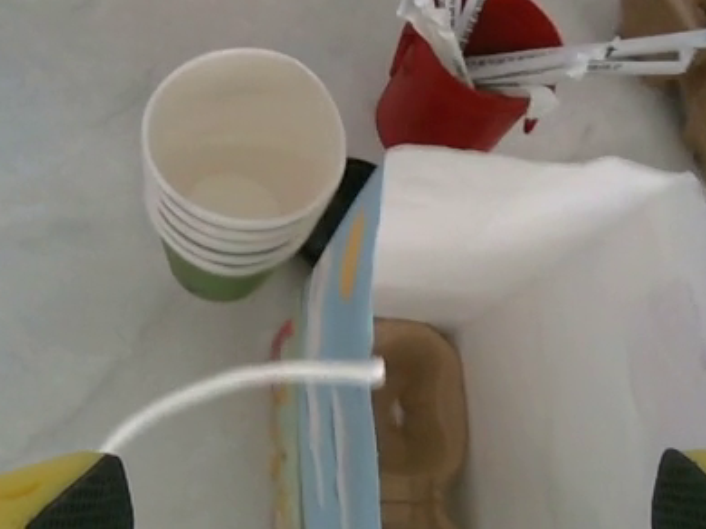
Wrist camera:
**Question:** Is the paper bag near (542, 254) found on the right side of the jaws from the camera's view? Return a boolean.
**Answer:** True

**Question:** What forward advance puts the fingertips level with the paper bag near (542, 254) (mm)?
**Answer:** 206 millimeters.

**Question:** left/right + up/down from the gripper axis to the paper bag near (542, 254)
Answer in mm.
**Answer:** 68 millimeters right, then 78 millimeters down.

